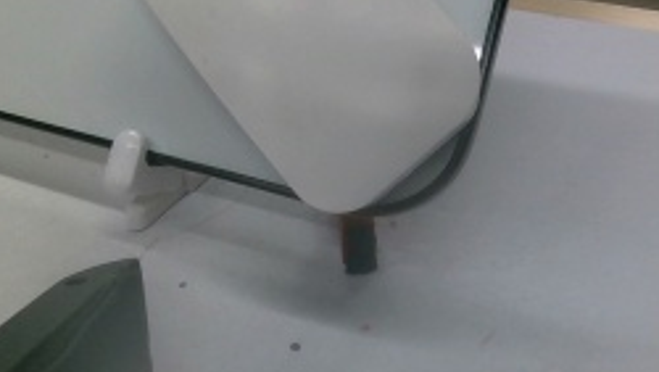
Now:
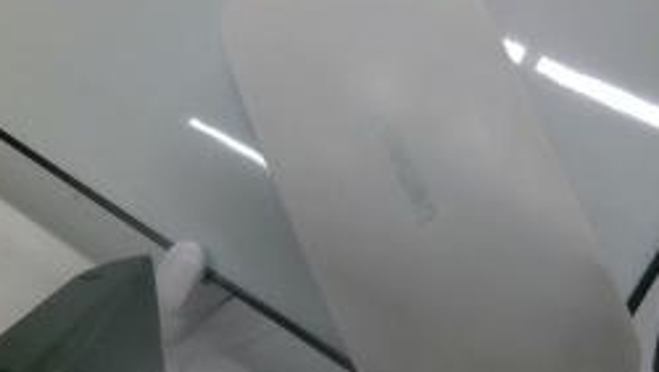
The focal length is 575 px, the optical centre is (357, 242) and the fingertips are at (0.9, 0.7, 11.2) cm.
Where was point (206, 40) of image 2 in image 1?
out of view
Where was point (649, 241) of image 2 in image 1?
out of view
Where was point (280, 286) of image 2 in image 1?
[212, 144]
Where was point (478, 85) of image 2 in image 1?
out of view
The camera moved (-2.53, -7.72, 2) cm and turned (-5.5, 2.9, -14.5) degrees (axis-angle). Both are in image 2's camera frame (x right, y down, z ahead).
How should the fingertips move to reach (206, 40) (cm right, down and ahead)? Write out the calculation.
In image 1: out of view, so can't triangulate
Estimated depth: about 17.1 cm
Right of the camera = (x - centre x) * depth / focal length = (206 - 357) * 17.1 / 575 = -4.5 cm
Down from the camera = (y - centre y) * depth / focal length = (40 - 242) * 17.1 / 575 = -6.0 cm
Offset = (right, down, depth) - fingertips = (-4.5, -6.0, 17.1) - (0.9, 0.7, 11.2) = (-5.4, -6.7, 5.9) cm
Would the fingertips close on that exact spot? no
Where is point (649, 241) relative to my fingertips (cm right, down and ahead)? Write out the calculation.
In image 1: out of view, so can't triangulate
Estimated depth: about 14.1 cm
Right of the camera = (x - centre x) * depth / focal length = (649 - 357) * 14.1 / 575 = 7.2 cm
Down from the camera = (y - centre y) * depth / focal length = (241 - 242) * 14.1 / 575 = 0.0 cm
Offset = (right, down, depth) - fingertips = (7.2, 0.0, 14.1) - (0.9, 0.7, 11.2) = (6.3, -0.7, 2.9) cm
Would the fingertips close on that exact spot? no
